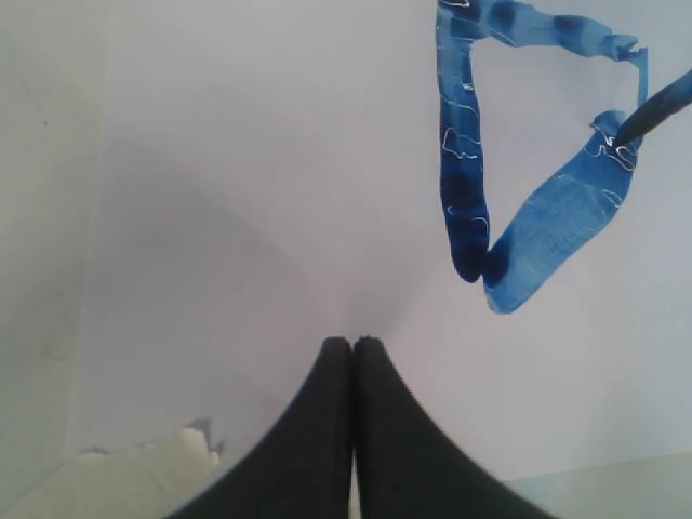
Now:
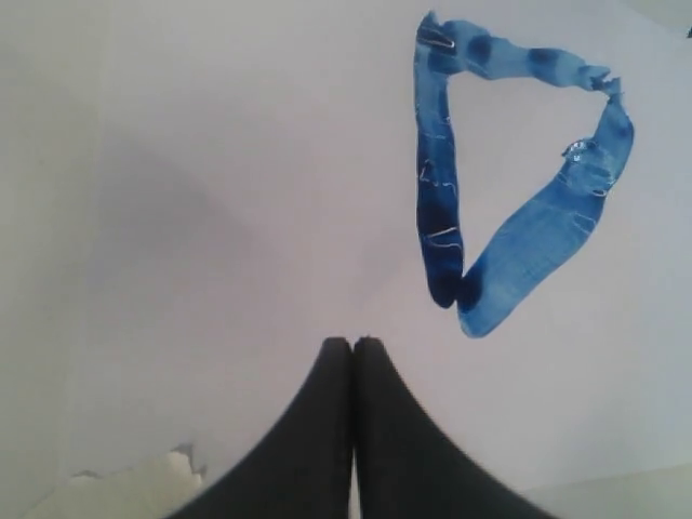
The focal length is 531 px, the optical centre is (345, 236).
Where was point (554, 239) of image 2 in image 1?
[582, 214]
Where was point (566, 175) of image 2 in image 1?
[593, 147]
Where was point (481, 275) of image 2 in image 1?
[508, 249]
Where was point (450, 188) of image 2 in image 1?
[475, 161]
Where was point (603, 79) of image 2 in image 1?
[630, 49]
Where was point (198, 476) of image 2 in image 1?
[215, 454]
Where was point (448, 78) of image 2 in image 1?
[471, 43]
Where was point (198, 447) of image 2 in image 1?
[215, 422]
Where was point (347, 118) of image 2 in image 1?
[367, 82]
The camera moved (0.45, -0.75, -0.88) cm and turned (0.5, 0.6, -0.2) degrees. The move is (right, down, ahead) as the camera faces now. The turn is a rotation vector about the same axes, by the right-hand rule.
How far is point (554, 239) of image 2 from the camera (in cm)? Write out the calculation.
In image 1: (582, 214)
Lens distortion: small
With the camera's turn undone = (582, 214) rotated by (-0.5, -0.6, 0.2) degrees = (575, 220)
Disparity in x = 575 - 554 = 21 px
Pixels from centre = 575 - 345 = 230 px
Depth = (focal length * move right - pixels from centre * move ahead) / disparity = (531 * 0.45 - 230 * (-0.88)) / 21 = (238.95 - (-202.4)) / 21 = 441.35 / 21 = 21.0 cm
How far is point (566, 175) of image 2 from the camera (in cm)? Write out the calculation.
In image 1: (593, 147)
Lens distortion: small
With the camera's turn undone = (593, 147) rotated by (-0.5, -0.6, 0.2) degrees = (586, 153)
Disparity in y = 153 - 175 = -22 px
Pixels from centre = 153 - 236 = -83 px
Depth = (focal length * move down - pixels from centre * move ahead) / disparity = (531 * (-0.75) - (-83) * (-0.88)) / (-22) = (-398.25 - 73.04) / (-22) = -471.29 / (-22) = 21.4 cm
